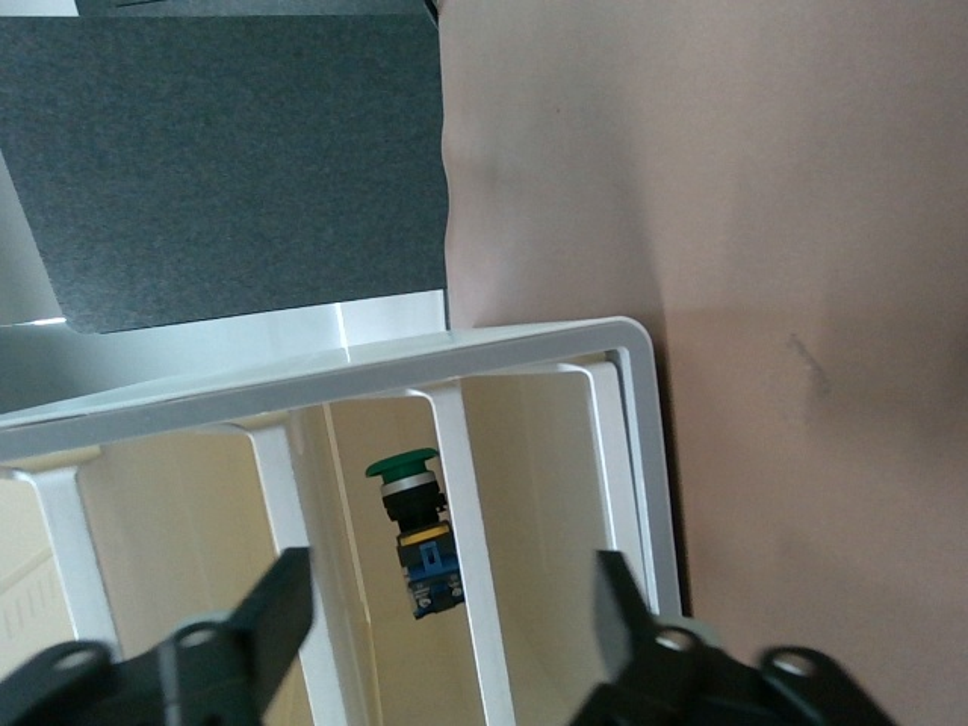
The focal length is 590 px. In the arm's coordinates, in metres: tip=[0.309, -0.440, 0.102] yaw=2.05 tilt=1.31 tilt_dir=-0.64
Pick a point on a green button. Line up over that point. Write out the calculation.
Green button: at (409, 524)
Where the gripper would land: (777, 507)
Error right in the image ≈ -0.102 m
Error up in the image ≈ -0.070 m
Image right, in the arm's axes = (cos(yaw), sin(yaw)) = (cos(2.05), sin(2.05)) = (-0.461, 0.887)
Image up, in the arm's axes = (-sin(yaw), cos(yaw)) = (-0.887, -0.461)
Move = error right * image right + error up * image up = -0.102 * (-0.461, 0.887) + (-0.070) * (-0.887, -0.461) = (0.109, -0.058) m
Goal = tip + move = (0.309, -0.440) + (0.109, -0.058) = (0.418, -0.498) m
Length of the move = sqrt(0.109^2 + (-0.058)^2) = 0.123 m
Lined up before moving (within 0.02 m)? 0.123 >= 0.02, so no
